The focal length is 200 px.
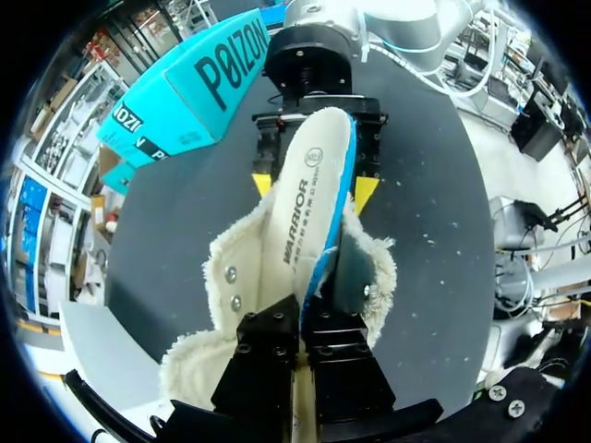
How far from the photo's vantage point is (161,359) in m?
0.18

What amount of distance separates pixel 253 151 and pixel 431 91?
1.112ft

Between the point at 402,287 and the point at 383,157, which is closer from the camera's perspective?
the point at 402,287

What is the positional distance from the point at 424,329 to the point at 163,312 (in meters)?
0.32

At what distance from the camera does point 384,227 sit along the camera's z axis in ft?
0.60

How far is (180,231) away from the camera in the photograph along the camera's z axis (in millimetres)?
237

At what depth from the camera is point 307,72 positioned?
12.6 cm

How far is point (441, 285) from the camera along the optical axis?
153 mm

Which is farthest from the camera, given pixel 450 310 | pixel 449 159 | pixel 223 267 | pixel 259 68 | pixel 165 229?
pixel 259 68

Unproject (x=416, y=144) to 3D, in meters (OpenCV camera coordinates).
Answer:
(0.150, -0.108, 0.205)

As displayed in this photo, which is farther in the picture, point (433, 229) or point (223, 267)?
point (433, 229)

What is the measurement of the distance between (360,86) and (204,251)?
350mm

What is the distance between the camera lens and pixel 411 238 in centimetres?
17.5

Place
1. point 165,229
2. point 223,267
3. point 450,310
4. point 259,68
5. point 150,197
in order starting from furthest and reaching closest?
point 259,68 → point 150,197 → point 165,229 → point 450,310 → point 223,267

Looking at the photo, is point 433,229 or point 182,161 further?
point 182,161

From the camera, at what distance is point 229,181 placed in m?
0.24

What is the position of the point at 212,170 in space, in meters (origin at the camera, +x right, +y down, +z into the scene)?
(-0.129, -0.083, 0.257)

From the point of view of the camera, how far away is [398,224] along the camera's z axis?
0.597 ft

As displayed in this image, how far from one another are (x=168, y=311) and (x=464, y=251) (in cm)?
37.3

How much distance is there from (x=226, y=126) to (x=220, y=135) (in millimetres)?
24

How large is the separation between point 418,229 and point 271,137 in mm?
176

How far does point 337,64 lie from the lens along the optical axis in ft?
0.37

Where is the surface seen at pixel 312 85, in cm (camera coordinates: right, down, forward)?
(1.0, -13.0, 14.5)
